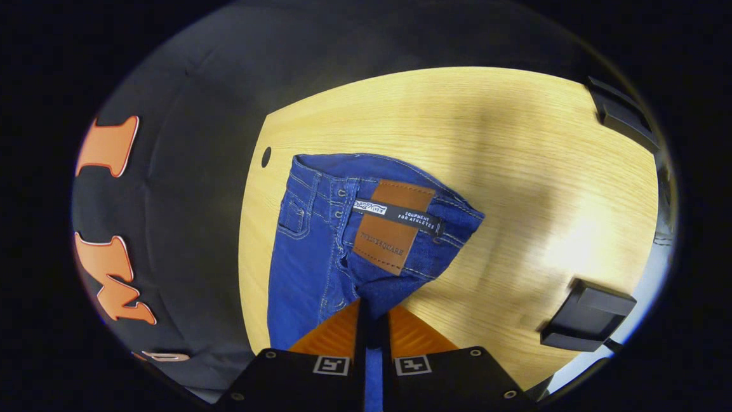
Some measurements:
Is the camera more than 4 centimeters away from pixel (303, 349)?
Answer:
Yes.
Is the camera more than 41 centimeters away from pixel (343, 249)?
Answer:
No.
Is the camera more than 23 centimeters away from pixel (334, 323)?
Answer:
No.
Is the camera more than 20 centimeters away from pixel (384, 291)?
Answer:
No.
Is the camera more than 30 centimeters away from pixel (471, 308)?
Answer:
No.
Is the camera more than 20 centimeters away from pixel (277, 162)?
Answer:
Yes.
